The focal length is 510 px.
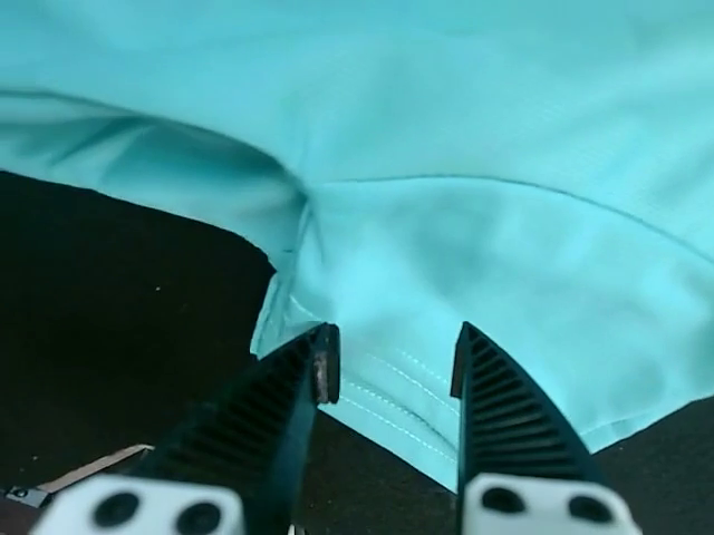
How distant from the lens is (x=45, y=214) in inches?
6.17

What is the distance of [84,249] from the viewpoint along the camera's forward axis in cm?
16.1

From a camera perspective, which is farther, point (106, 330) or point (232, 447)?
point (106, 330)

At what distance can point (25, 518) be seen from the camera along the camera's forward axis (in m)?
0.224

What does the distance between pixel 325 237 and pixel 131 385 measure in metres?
0.101

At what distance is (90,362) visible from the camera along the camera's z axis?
7.21 inches

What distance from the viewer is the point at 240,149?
0.138 m

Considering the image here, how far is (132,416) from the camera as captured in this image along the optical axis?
0.195 m

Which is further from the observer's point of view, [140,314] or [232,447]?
[140,314]

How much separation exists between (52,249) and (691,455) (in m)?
0.229

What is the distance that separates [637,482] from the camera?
18.8cm

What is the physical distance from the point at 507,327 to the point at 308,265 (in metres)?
0.063

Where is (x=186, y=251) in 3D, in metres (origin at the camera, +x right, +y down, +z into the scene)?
(-0.051, -0.003, 0.158)

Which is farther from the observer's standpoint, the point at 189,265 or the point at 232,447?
the point at 189,265

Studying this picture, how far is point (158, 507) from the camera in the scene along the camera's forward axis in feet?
0.237

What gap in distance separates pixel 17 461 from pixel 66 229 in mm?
117

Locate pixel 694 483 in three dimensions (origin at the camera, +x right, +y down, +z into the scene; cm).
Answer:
(12.7, 8.3, 18.6)

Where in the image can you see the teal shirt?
(480, 201)
